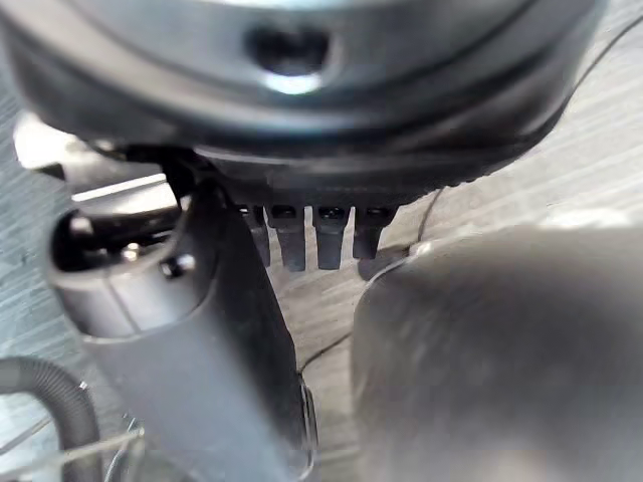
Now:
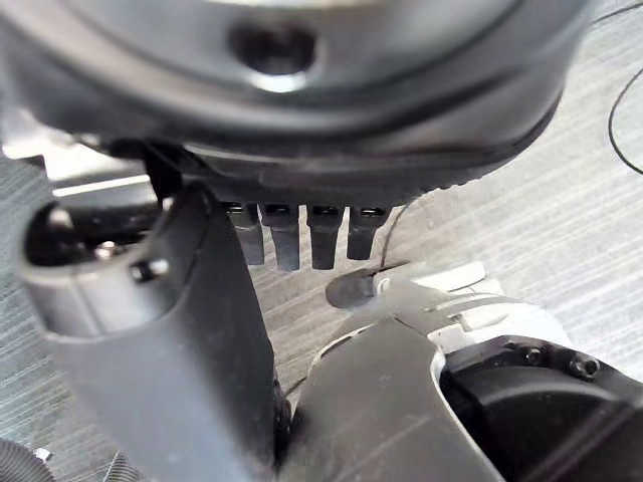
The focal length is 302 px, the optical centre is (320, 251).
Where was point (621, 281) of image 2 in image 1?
out of view
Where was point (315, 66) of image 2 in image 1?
moved
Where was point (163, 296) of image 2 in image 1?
moved
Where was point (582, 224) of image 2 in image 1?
[639, 214]
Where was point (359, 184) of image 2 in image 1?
on the gripper
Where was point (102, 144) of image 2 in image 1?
moved
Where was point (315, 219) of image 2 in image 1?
on the gripper
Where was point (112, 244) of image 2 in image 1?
moved
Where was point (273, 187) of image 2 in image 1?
on the gripper
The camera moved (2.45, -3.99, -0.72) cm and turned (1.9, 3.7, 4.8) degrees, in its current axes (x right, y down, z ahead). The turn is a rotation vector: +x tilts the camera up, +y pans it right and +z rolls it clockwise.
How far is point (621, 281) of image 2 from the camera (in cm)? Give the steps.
Same point in image 1: out of view, so can't triangulate
Depth: about 54.7 cm
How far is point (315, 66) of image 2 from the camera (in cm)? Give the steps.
Same point in image 1: it moved, so can't triangulate
Depth: about 4.5 cm
